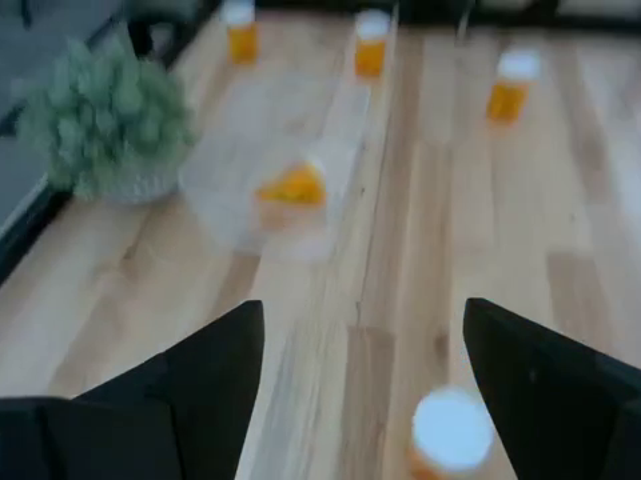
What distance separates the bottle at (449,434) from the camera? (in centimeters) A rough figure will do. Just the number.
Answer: 25
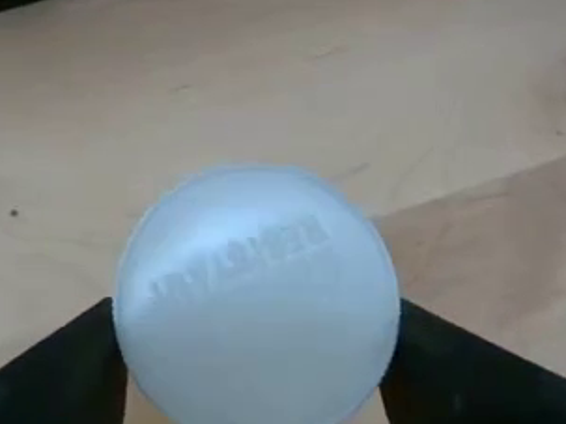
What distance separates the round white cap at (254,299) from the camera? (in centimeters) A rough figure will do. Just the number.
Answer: 9
